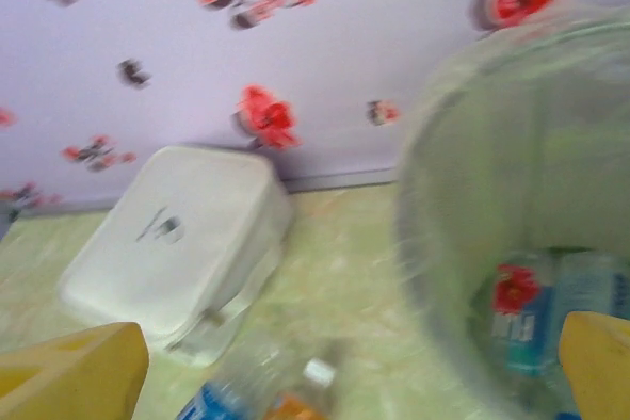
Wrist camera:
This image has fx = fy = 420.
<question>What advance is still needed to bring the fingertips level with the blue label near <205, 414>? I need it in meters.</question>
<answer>0.194 m.</answer>
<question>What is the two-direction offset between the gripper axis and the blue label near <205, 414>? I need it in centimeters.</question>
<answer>Left 13.6 cm and down 30.3 cm.</answer>
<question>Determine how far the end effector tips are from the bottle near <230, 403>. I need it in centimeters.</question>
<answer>37.8 cm.</answer>
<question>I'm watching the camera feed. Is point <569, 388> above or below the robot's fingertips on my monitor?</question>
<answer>Below.</answer>
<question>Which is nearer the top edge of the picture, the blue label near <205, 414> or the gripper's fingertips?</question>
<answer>The gripper's fingertips.</answer>
